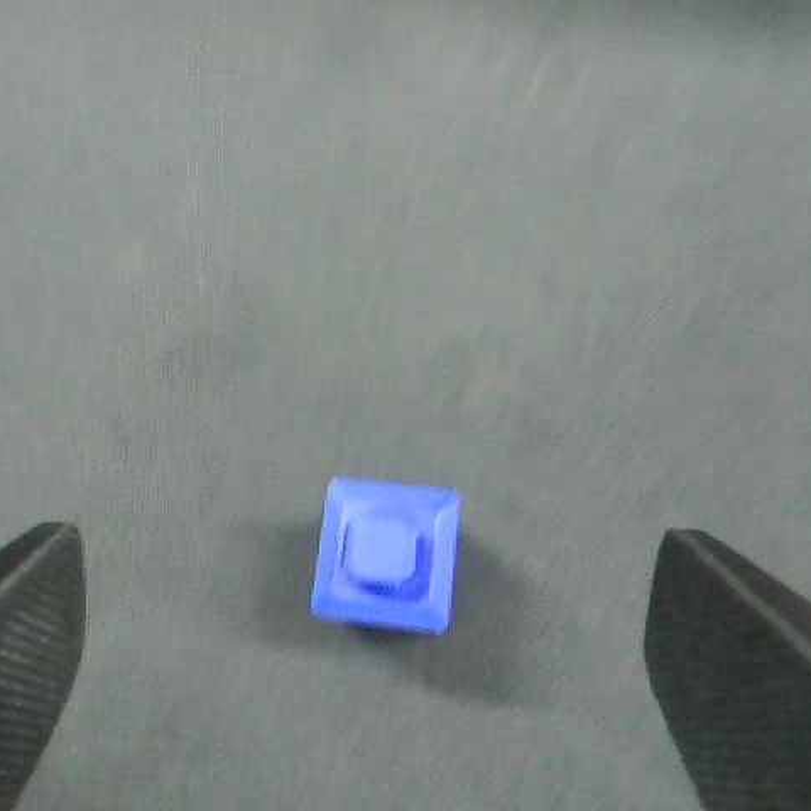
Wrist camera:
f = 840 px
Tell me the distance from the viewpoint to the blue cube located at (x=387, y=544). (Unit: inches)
Along the camera's viewing axis, the blue cube located at (x=387, y=544) is 10.4 in out.
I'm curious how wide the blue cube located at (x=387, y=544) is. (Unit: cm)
Measured across, the blue cube located at (x=387, y=544) comes to 4.5 cm.
